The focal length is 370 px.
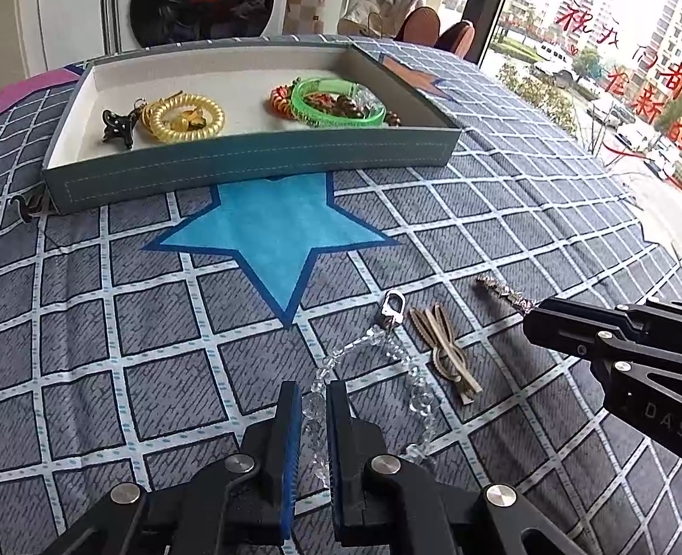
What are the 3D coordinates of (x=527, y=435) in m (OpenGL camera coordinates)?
(0.093, -0.075, -0.153)

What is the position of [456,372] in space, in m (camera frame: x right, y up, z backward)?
(0.056, -0.045, -0.168)

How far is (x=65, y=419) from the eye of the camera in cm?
11.3

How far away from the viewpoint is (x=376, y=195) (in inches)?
9.43

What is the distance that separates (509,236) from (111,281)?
25.5 cm

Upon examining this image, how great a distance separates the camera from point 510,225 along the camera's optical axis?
0.258 metres

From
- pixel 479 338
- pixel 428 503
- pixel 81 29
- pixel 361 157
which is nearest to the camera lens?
pixel 428 503

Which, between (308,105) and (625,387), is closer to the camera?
(625,387)

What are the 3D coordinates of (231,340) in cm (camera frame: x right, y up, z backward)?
(-4.8, -2.7, -15.5)

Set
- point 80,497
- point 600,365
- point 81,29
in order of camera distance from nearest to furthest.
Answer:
point 80,497 < point 600,365 < point 81,29

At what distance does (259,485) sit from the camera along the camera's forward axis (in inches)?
2.88

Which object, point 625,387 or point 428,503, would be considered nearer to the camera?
point 428,503

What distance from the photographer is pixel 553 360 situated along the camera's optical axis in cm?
18.6

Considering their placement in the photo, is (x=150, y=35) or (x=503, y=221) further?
(x=150, y=35)

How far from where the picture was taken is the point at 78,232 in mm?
173

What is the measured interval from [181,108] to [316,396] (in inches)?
9.17

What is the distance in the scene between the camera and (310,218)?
0.700ft

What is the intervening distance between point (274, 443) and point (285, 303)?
92mm

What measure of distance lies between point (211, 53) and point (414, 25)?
29.11 inches

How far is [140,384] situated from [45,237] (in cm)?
11.9

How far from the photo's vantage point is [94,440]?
112mm

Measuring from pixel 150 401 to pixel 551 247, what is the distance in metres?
0.280

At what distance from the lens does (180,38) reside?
3.216ft
